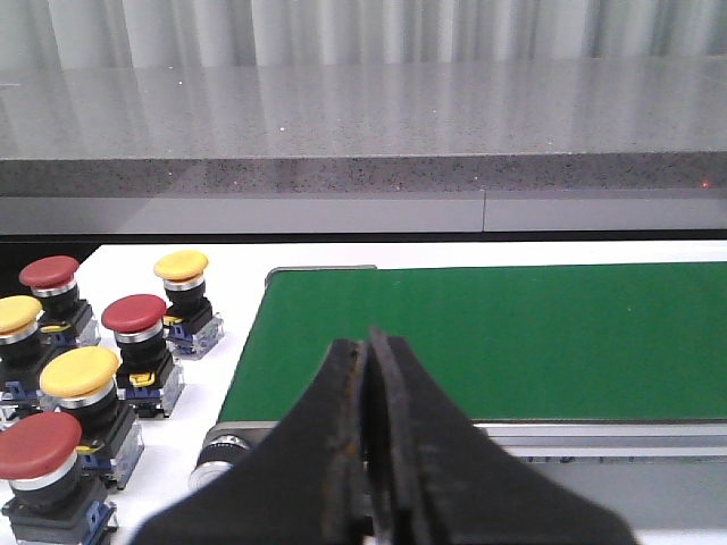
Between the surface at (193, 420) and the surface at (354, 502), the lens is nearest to the surface at (354, 502).
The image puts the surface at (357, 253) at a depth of 57.6 centimeters.
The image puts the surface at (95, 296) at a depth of 51.4 centimeters.
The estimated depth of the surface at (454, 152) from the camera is 55.5 centimeters.
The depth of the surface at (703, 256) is 54.5 centimeters.
